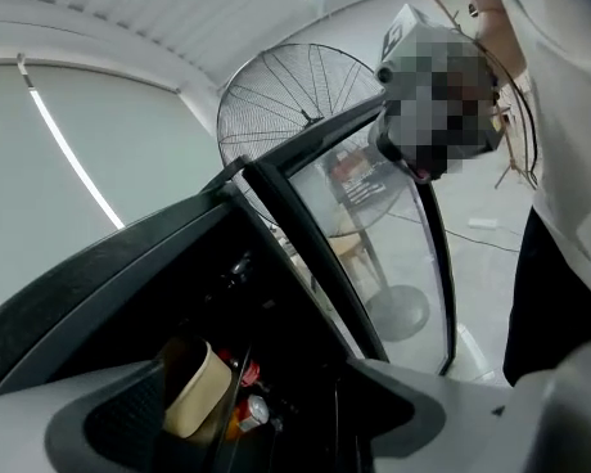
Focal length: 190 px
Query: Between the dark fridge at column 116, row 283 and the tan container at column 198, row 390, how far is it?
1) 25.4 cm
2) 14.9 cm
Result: 2
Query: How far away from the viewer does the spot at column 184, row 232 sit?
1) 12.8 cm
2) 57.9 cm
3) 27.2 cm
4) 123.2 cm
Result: 1
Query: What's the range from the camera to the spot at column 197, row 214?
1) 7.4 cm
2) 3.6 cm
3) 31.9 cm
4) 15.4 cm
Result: 4
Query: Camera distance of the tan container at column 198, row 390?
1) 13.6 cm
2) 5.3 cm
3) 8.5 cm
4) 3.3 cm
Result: 1
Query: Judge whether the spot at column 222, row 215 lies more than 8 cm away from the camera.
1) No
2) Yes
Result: 2
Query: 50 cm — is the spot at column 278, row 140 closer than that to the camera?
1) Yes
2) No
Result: 2
